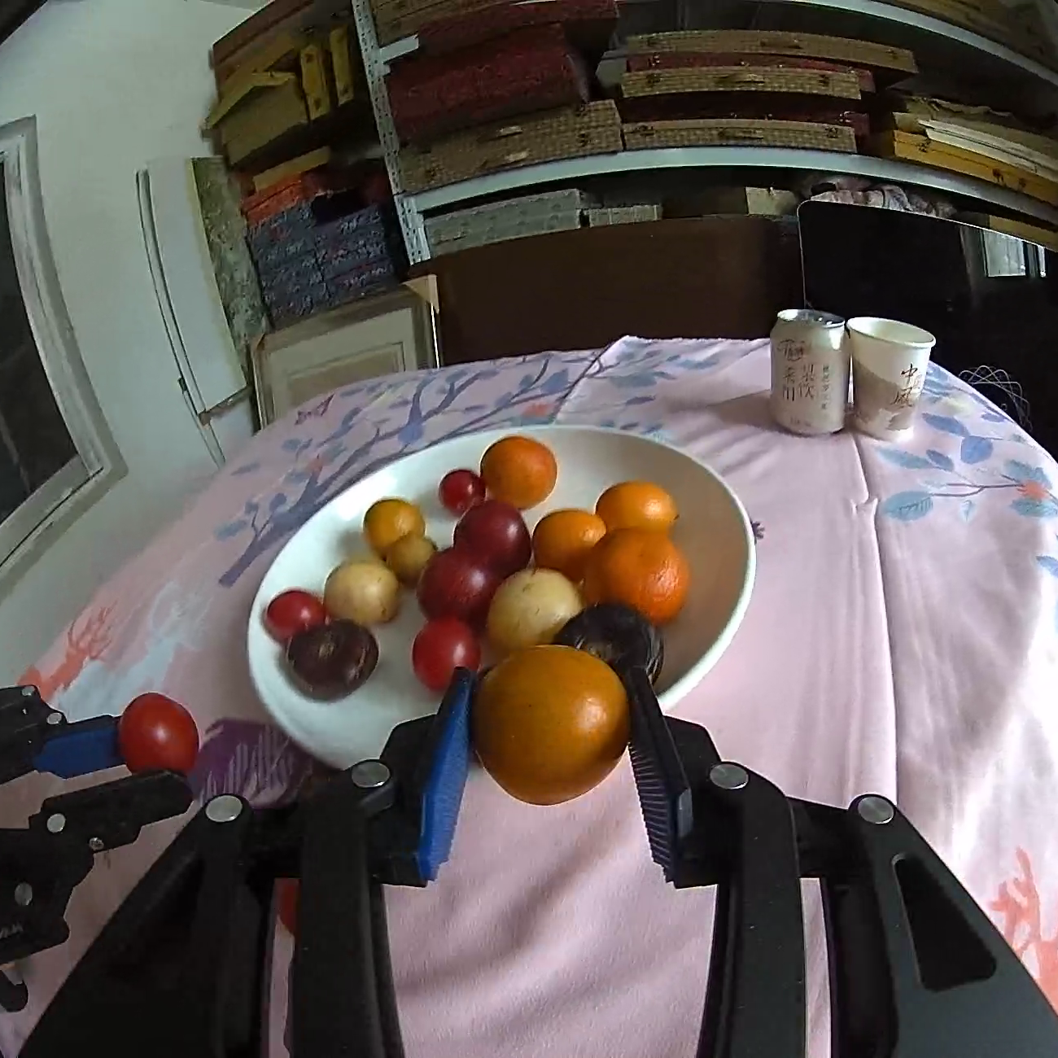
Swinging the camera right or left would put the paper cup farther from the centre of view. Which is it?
Left

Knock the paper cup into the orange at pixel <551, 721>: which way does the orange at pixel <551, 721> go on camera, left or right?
Left

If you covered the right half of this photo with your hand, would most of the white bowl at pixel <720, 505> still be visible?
No

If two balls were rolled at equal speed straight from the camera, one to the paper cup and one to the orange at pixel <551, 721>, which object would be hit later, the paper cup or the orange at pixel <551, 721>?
The paper cup

